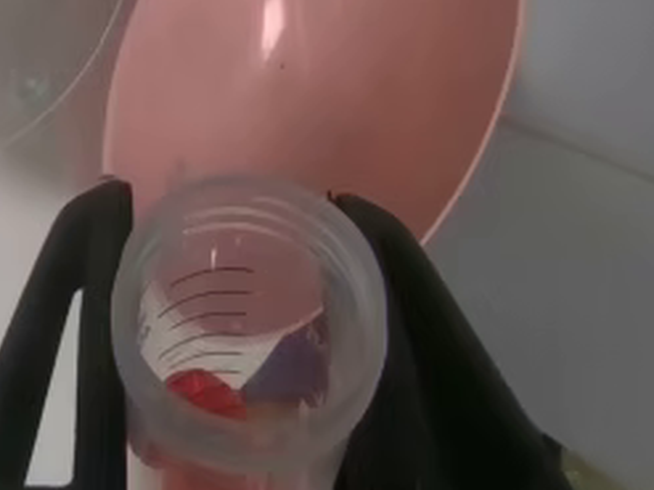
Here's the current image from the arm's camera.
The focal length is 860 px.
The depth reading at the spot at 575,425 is 66 centimetres.
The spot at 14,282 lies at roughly 27 centimetres from the camera.
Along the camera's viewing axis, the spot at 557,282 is 54 centimetres out.
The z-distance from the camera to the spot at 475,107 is 29 centimetres.
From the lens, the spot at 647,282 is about 48 centimetres away.
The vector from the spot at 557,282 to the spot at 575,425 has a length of 17 centimetres.
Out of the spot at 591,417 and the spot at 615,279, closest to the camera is the spot at 615,279.
